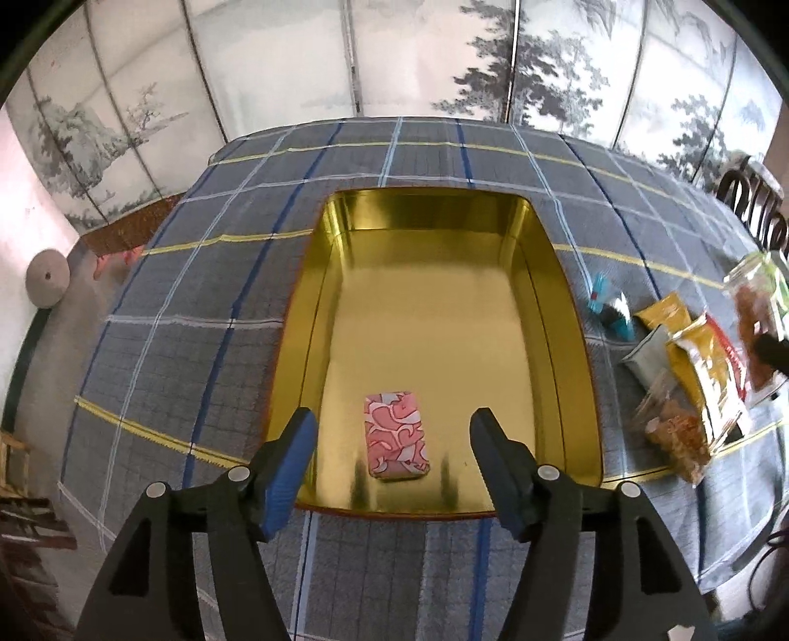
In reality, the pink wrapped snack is 3.2 centimeters wide.
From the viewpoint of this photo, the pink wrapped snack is 15.6 centimeters away.
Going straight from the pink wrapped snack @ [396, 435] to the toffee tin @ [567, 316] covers 12.9 centimeters.
